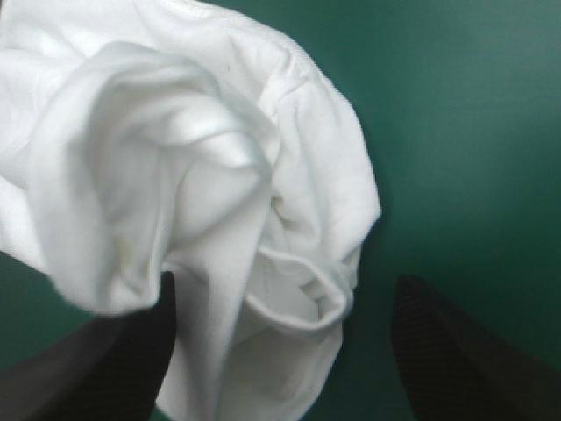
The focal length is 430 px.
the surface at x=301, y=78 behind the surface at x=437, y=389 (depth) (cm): 4
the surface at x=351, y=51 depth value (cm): 14
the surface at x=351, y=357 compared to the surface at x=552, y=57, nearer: surface at x=552, y=57
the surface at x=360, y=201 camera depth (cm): 13
